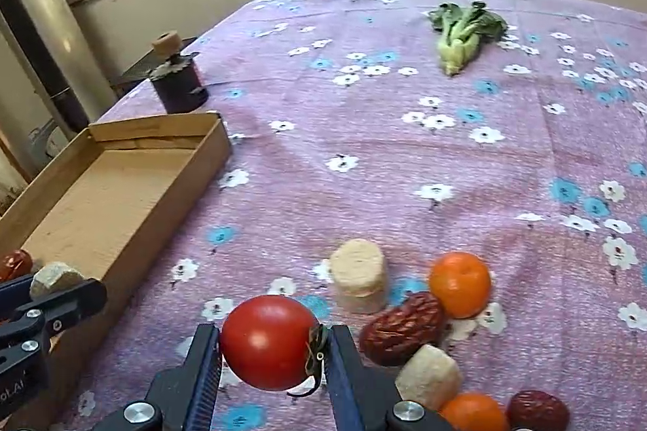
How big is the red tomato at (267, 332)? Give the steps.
True size: about 2.7 cm
Endpoints: (256, 386), (275, 295)
Size in pixels = sqrt((275 - 256)^2 + (386 - 295)^2) = 93 px
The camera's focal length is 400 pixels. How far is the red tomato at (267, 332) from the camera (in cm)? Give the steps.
Depth = focal length * true size / size in pixels = 400 * 2.7 / 93 = 11.6 cm
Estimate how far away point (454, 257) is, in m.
0.192
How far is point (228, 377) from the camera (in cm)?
21.0
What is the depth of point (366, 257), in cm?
20.5
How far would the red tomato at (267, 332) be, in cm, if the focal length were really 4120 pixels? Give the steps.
Depth = focal length * true size / size in pixels = 4120 * 2.7 / 93 = 119.6 cm
